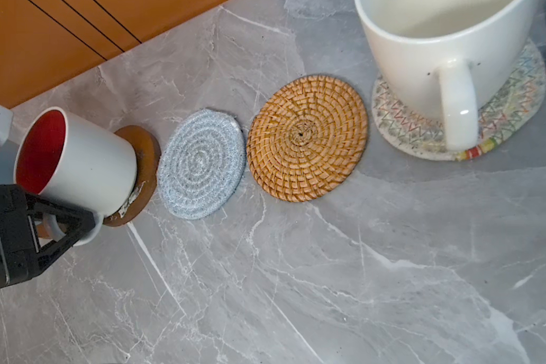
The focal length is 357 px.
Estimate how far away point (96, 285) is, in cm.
37.4
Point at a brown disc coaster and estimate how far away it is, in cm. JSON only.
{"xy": [147, 168], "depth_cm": 37.2}
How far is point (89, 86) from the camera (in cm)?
50.9
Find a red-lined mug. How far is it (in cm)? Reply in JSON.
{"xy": [84, 168], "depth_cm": 32.1}
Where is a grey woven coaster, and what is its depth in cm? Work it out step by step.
Position in the image: (200, 163)
Edge pixels: (176, 216), (228, 114)
Size in the image = sqrt((228 - 176)^2 + (216 - 114)^2) = 114 px
Real size: about 10.5 cm
Depth = focal length * real size / size in the image = 357 * 10.5 / 114 = 32.9 cm
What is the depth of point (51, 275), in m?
0.416
